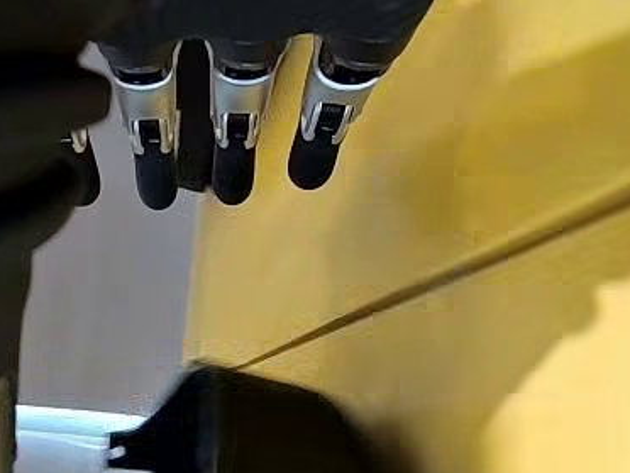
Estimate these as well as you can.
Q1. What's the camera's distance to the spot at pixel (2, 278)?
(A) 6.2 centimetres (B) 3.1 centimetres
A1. A

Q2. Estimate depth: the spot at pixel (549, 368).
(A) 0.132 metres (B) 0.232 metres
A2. A

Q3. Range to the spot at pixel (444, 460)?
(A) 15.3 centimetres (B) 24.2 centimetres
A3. A

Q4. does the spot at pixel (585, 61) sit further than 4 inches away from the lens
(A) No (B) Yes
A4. B

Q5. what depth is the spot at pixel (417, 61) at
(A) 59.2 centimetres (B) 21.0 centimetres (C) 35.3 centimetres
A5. B

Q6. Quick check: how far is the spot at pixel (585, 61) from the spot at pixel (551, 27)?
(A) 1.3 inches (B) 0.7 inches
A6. B

